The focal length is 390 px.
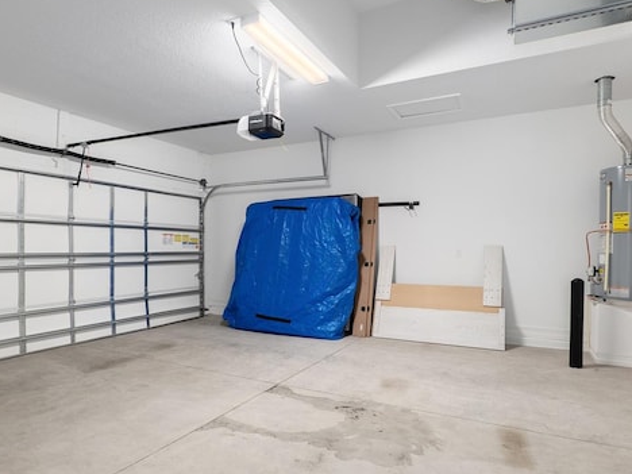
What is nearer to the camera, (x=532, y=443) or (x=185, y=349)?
(x=532, y=443)

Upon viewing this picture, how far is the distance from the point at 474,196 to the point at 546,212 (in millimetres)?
734

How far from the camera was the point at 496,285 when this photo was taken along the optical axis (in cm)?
441

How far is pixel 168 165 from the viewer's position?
562 cm

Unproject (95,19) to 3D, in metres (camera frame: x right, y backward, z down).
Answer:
(-1.52, -2.60, -1.49)

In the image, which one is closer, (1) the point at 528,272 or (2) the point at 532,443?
(2) the point at 532,443

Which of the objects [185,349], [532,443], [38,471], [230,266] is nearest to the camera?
[38,471]

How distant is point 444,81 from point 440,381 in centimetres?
259

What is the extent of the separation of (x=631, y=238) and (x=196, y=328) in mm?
4785

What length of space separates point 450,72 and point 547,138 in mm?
1724

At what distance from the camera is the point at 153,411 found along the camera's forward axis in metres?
2.43

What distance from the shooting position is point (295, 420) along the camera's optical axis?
2.35 metres

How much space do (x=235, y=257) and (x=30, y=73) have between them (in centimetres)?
335

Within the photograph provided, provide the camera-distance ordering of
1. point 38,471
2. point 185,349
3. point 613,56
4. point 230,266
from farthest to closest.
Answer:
point 230,266 → point 185,349 → point 613,56 → point 38,471

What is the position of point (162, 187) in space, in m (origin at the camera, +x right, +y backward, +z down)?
(-2.24, -5.52, -0.72)

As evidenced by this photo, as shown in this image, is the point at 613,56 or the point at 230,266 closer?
the point at 613,56

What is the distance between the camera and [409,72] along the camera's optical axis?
3.58 metres

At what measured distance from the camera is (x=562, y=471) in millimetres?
1903

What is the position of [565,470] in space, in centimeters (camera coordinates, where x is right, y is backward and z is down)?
(118, -192, 112)

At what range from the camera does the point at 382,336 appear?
4722 mm

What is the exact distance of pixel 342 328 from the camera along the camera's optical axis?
466cm

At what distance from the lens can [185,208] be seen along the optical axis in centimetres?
593

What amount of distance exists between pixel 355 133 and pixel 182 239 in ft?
9.83
